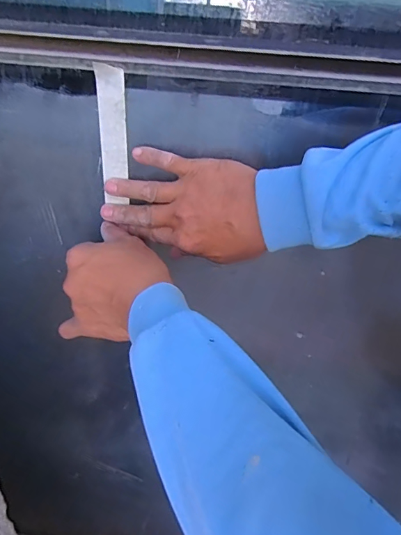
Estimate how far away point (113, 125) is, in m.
0.377
